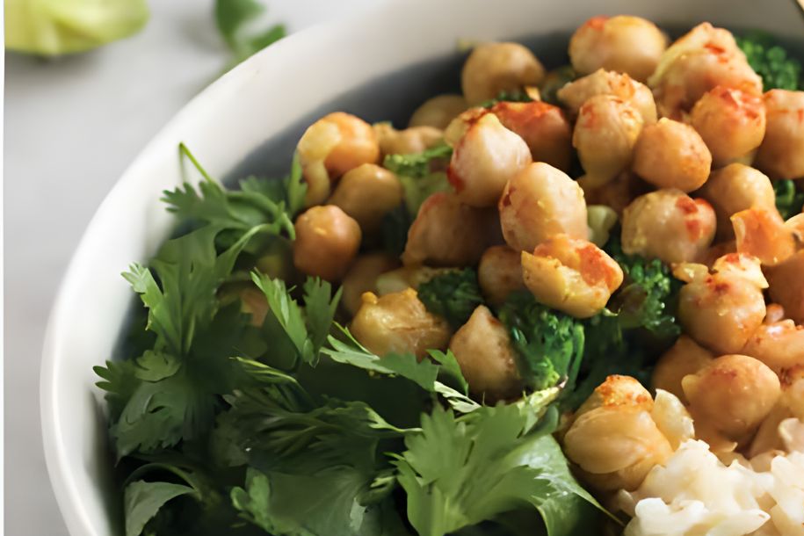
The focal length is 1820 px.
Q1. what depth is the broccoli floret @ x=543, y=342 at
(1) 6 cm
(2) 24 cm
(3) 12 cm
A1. 2

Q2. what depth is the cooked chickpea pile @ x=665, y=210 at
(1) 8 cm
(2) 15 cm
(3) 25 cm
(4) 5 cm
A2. 3

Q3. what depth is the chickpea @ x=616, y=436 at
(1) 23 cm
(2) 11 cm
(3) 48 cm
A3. 1

